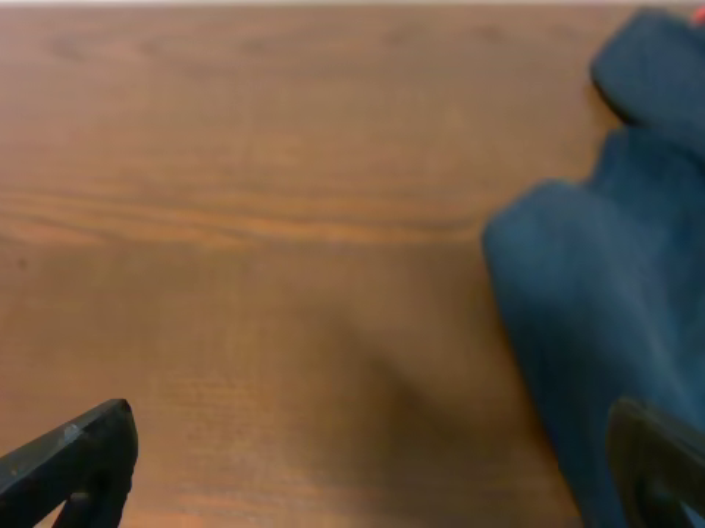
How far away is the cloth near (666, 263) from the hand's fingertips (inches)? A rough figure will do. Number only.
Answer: 11
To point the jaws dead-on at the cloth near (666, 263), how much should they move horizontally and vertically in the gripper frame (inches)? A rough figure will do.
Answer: right 7, down 2
